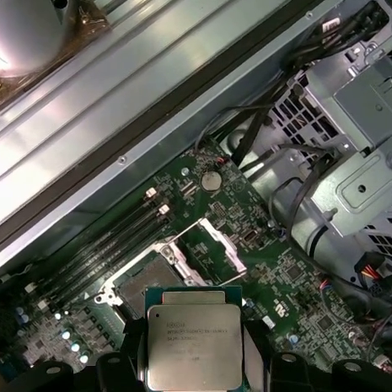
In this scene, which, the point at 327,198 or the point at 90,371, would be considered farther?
the point at 327,198

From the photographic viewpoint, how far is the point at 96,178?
7.29 inches

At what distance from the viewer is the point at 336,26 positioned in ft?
0.819

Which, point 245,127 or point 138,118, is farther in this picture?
point 245,127

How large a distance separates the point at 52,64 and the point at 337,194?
315 millimetres

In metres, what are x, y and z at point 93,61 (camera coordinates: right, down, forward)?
(-0.115, -0.150, 0.366)

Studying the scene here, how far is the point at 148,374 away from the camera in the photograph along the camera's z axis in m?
0.143

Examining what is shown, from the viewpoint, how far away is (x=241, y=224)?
0.338 m

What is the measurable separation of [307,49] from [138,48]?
0.189m

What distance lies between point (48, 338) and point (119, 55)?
30.9 cm

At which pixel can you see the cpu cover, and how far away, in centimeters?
(224, 245), 33.5 centimeters

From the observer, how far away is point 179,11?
37.5 centimetres

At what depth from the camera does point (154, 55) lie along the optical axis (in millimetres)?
370

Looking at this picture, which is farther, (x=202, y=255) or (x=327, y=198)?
(x=202, y=255)

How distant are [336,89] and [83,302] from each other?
0.975 feet

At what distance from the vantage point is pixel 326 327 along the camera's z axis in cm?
33.5

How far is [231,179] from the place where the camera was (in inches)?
13.43

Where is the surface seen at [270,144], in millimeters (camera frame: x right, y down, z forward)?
(79, -55, 363)
